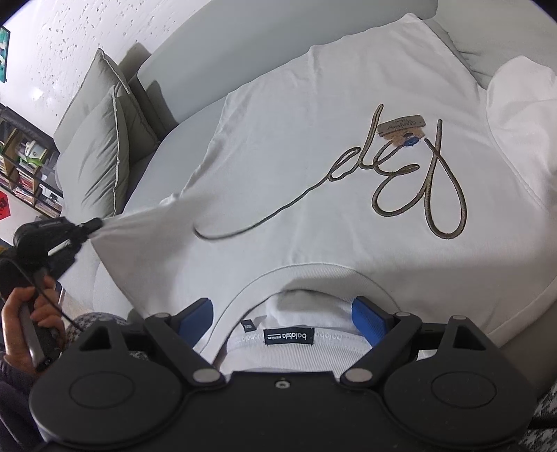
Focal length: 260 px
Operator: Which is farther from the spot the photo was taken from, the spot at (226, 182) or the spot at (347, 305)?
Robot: The spot at (226, 182) sits farther back.
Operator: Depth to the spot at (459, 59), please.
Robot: Approximately 22.8 cm.
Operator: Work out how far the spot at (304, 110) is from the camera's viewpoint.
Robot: Somewhere near 33.1 cm.
